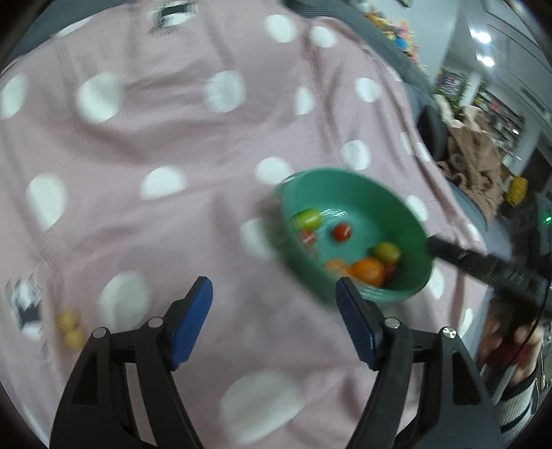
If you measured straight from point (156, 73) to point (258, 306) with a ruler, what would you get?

12.9 in

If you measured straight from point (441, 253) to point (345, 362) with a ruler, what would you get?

5.2 in

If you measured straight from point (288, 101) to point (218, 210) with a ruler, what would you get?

11.1 in

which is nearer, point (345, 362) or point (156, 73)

point (345, 362)

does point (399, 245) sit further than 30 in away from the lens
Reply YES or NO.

NO

